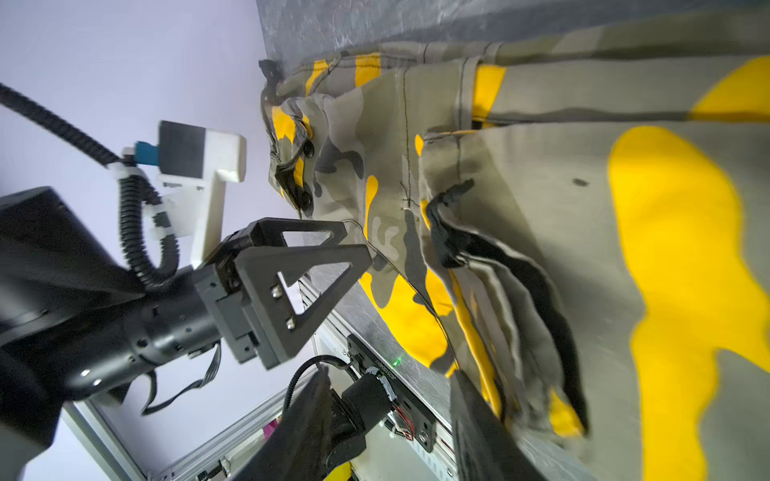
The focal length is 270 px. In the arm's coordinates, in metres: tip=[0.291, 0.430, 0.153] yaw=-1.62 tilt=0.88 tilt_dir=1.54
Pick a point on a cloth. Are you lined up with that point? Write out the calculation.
Cloth: at (546, 177)
Spot straight below the gripper: (516, 276)
Error right in the picture ≈ -0.002 m
Error up in the picture ≈ 0.051 m
Picture right, in the arm's axes = (cos(yaw), sin(yaw)) = (cos(-1.62), sin(-1.62)) = (-0.049, -0.999)
Picture up, in the arm's axes = (-sin(yaw), cos(yaw)) = (0.999, -0.049)
Move = error right × picture right + error up × picture up = -0.002 × (-0.049, -0.999) + 0.051 × (0.999, -0.049) = (0.051, -0.001) m
New position = tip + move = (0.291, 0.430) + (0.051, -0.001) = (0.342, 0.429) m
Distance to move = √(0.051² + (-0.001)²) = 0.051 m
Lined up (within 0.02 m)? 0.051 ≥ 0.02, so no
